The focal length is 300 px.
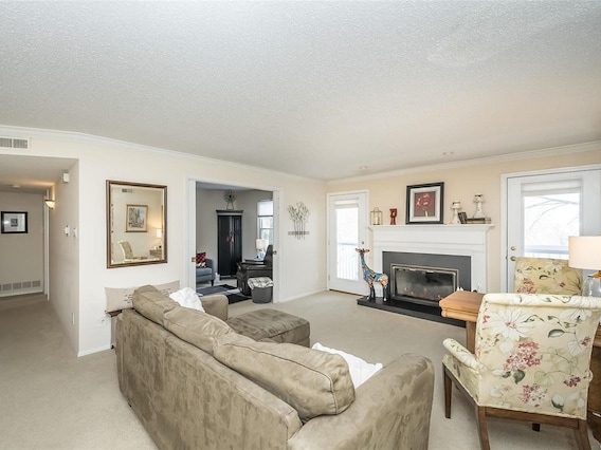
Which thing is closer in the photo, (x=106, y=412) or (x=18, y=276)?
(x=106, y=412)

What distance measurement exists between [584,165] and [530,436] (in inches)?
133

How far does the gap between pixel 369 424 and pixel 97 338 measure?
10.9ft

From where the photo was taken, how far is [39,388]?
243cm

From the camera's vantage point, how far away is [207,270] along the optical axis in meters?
6.72

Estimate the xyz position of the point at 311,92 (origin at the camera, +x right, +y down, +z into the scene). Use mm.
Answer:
(78, -991, 2212)

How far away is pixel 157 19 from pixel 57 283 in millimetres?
4565

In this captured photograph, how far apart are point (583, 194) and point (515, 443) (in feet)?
10.8

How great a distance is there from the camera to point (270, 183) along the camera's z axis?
5.21m

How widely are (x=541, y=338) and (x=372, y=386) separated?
41.7 inches

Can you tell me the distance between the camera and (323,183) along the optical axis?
6.36 m

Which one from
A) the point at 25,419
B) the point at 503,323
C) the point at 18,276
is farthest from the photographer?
the point at 18,276

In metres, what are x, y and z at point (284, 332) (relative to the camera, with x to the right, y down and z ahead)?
(-0.16, 1.00, 2.76)

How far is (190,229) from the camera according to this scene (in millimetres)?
4060

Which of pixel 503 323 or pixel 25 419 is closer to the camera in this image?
pixel 503 323

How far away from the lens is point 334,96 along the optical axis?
2.29 m

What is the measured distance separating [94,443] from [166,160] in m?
3.04

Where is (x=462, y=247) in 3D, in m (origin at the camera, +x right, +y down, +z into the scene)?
(2.47, 0.35, 4.65)

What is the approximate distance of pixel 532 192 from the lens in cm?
414

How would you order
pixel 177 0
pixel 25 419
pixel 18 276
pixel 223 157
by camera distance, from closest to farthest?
pixel 177 0 → pixel 25 419 → pixel 223 157 → pixel 18 276

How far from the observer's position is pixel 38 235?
5.86 m

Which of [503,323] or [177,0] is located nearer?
[177,0]

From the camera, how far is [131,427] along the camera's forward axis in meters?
1.99
